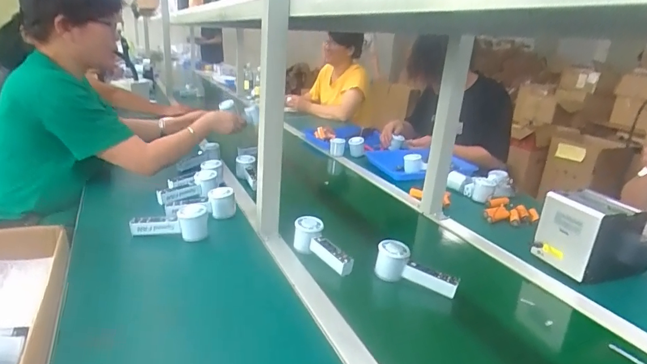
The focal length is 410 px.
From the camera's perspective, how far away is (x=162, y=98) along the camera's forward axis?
261.2 centimetres

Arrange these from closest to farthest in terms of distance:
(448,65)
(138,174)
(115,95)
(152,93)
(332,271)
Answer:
(332,271), (448,65), (138,174), (115,95), (152,93)

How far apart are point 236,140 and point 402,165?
0.55 metres

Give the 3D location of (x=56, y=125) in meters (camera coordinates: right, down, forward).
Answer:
(-0.623, -0.133, 0.958)

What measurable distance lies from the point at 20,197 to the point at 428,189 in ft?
3.31

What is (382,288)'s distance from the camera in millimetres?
778

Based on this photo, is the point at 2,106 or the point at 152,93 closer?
the point at 2,106

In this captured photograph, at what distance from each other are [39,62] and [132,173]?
0.33 m

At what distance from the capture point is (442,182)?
3.373 ft

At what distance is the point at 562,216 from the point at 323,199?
1079mm

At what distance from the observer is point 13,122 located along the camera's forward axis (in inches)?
38.33

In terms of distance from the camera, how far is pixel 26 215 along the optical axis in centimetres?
101.8

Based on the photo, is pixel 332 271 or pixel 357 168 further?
pixel 357 168

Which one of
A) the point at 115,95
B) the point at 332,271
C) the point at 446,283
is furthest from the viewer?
the point at 115,95

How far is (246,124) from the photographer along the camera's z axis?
1.24 m

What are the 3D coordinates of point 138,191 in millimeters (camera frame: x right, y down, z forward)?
(-471, 24, 1046)

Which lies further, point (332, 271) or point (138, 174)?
point (138, 174)

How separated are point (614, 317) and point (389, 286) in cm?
37.3

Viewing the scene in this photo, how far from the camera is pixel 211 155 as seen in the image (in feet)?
4.05

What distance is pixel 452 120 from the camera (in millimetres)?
986

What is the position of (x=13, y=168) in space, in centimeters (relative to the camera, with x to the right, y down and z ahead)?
(-75.2, -3.4, 99.8)

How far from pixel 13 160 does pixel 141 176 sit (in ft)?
0.96

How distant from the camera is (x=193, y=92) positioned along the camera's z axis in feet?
8.54
